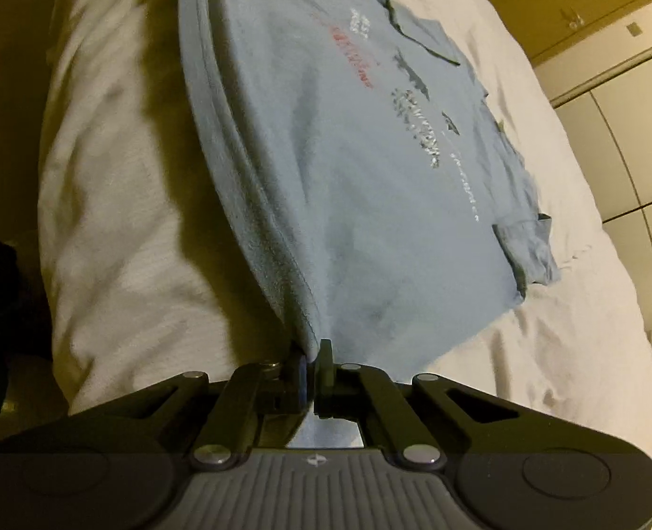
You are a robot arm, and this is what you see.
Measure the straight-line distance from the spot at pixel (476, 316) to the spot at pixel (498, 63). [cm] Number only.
66.3
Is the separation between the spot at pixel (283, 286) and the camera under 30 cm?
yes
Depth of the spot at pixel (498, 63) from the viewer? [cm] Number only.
62.7
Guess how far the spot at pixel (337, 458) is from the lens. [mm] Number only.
56
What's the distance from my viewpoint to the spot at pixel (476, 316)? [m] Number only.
0.267
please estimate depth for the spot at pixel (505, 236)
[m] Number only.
0.373
